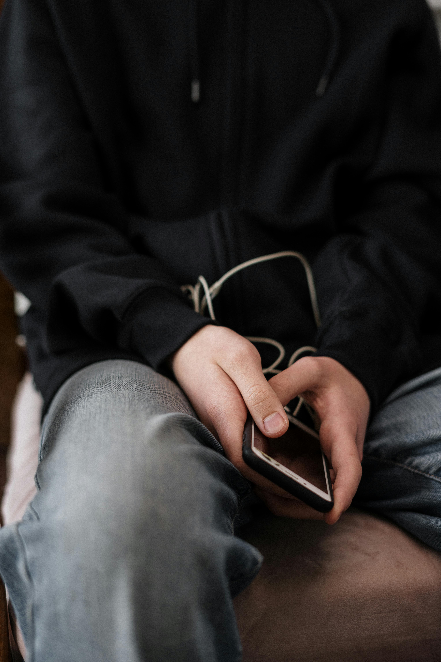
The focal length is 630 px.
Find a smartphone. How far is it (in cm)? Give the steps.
Pixel: (291, 462)
Endpoints: (246, 423), (333, 498)
Span in pixels = sqrt((333 - 246)**2 + (498 - 423)**2) = 115 px
Physical span ~ 7.3 cm
Distance = focal length * physical span / span in pixels = 630 * 7.3 / 115 = 40.0 cm
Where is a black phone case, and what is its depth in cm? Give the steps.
Pixel: (285, 478)
Endpoints: (242, 447), (332, 508)
Span in pixels = sqrt((332 - 242)**2 + (508 - 447)**2) = 109 px
Physical span ~ 6.2 cm
Distance = focal length * physical span / span in pixels = 630 * 6.2 / 109 = 35.8 cm
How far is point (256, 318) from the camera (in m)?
0.54
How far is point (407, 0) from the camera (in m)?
0.61
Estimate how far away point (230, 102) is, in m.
0.60
